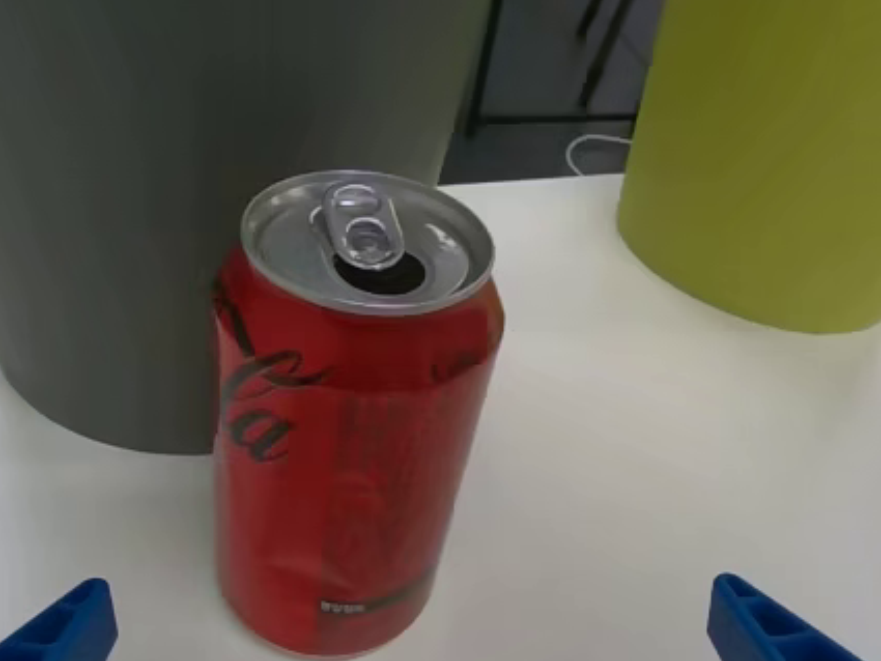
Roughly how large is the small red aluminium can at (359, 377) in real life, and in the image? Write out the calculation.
Real size: about 13.1 cm
Endpoints: (359, 173), (359, 655)
Size in the image = 655 - 173 = 482 px
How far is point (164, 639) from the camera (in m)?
0.23
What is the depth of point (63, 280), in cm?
23.4
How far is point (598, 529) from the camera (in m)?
0.28
